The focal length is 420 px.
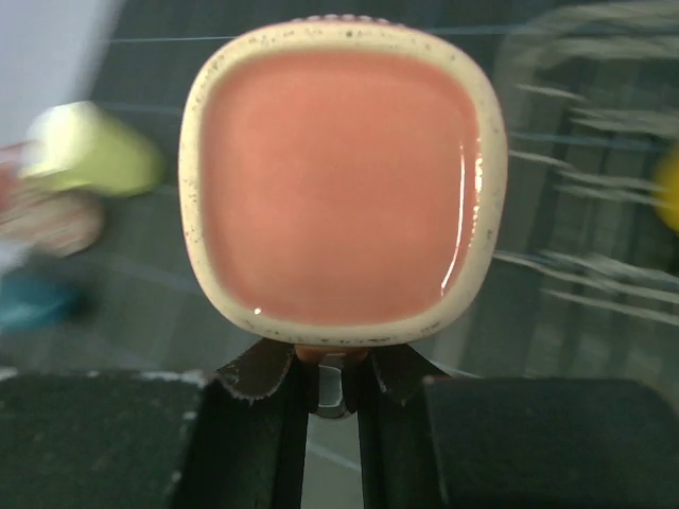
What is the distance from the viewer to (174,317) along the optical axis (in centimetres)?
48.2

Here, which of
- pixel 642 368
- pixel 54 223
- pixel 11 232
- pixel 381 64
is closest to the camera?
pixel 381 64

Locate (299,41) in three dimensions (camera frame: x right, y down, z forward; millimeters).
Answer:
(-8, -39, 76)

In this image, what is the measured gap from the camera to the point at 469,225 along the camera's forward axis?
0.080 metres

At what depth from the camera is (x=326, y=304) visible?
0.274 ft

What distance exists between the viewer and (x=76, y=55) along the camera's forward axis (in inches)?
26.46

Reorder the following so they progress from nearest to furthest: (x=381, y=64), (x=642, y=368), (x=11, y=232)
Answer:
1. (x=381, y=64)
2. (x=642, y=368)
3. (x=11, y=232)

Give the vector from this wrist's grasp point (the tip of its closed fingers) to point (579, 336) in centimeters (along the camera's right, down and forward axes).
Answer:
(18.9, 4.6, 17.1)

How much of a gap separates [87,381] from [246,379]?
4.5cm

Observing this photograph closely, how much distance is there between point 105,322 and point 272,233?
534 millimetres

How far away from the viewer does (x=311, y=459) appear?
0.385 meters

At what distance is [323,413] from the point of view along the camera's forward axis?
10.8 centimetres

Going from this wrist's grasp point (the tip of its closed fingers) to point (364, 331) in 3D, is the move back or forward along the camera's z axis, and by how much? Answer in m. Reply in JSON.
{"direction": "back", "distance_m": 0.066}

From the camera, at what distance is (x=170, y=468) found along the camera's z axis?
0.099 ft

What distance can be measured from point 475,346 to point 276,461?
1.046ft

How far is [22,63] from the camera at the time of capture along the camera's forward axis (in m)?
0.617

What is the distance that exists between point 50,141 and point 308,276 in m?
0.510

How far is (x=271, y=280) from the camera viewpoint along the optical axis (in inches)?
3.29

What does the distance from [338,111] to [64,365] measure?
609 mm

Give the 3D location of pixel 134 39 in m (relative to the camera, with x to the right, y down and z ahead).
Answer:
(-0.315, -0.326, 0.625)

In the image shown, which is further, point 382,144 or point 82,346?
point 82,346

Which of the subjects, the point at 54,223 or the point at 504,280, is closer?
the point at 504,280

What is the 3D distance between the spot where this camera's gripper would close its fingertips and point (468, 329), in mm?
238

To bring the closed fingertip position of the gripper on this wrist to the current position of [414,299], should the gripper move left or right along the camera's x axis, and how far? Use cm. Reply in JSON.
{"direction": "right", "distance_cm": 1.7}

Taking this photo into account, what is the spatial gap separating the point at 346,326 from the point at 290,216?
0.081 ft

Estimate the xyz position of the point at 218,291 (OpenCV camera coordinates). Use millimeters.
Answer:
(-25, 7, 83)

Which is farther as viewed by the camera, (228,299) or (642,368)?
(642,368)
